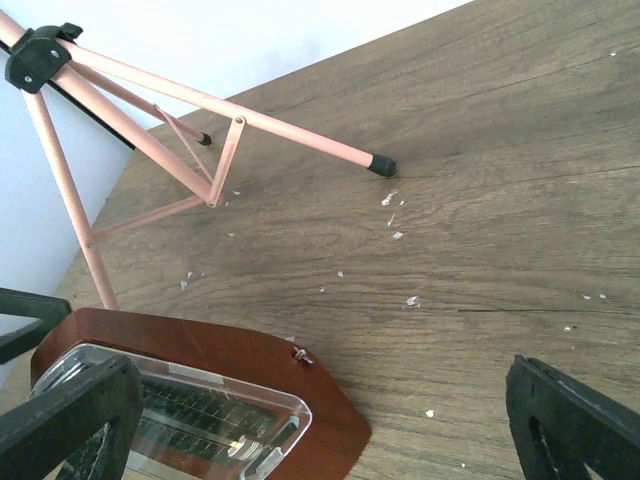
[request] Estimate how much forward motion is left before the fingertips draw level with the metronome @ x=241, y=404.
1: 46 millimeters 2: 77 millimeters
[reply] 2: 77 millimeters
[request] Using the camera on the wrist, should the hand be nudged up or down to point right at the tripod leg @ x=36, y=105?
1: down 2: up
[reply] 2: up
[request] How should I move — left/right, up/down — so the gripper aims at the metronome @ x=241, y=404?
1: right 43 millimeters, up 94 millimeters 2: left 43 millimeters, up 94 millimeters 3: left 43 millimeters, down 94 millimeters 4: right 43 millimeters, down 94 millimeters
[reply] 3: left 43 millimeters, down 94 millimeters
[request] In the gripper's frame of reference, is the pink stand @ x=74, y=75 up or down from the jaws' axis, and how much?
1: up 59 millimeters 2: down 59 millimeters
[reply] 1: up 59 millimeters
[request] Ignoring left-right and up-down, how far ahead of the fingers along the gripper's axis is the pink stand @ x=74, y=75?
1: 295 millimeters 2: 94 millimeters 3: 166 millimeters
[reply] 1: 295 millimeters
